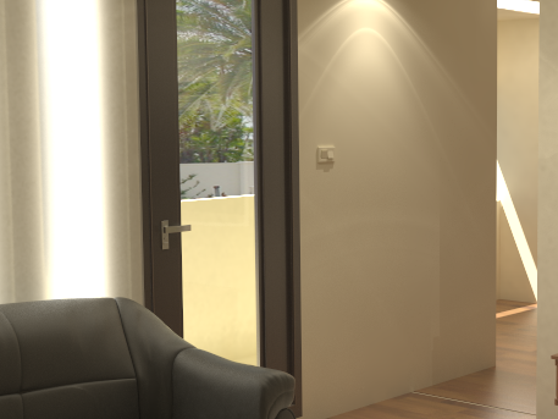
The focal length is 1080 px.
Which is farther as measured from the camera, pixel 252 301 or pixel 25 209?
pixel 252 301

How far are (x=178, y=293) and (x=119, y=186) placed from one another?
0.63 metres

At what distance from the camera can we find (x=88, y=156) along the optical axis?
4.70 meters

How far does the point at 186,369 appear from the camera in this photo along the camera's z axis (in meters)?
4.36

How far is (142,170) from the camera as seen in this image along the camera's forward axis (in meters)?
4.93

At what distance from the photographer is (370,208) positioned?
603cm

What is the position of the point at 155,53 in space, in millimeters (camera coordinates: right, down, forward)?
(-547, -702, 4976)

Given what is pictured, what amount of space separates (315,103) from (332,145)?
0.85 ft

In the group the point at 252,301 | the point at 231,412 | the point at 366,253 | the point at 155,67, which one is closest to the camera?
the point at 231,412

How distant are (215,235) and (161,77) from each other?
0.82 m

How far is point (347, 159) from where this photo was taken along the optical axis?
5877 mm

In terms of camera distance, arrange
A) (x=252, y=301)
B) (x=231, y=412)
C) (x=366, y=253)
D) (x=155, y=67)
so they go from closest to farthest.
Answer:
(x=231, y=412), (x=155, y=67), (x=252, y=301), (x=366, y=253)

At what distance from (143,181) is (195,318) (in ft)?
2.46

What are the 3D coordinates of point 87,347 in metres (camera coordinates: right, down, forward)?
(-0.73, 0.53, 4.25)

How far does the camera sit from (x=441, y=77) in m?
6.43

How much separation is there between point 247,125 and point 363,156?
828mm

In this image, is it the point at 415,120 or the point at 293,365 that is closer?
the point at 293,365

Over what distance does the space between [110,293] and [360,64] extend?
6.52ft

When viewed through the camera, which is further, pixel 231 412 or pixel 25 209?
pixel 25 209

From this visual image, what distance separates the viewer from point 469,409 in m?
5.93

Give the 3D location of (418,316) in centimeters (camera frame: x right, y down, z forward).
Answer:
(83, 64, 638)

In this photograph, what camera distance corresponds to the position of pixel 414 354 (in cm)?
637

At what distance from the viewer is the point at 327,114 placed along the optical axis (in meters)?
5.75
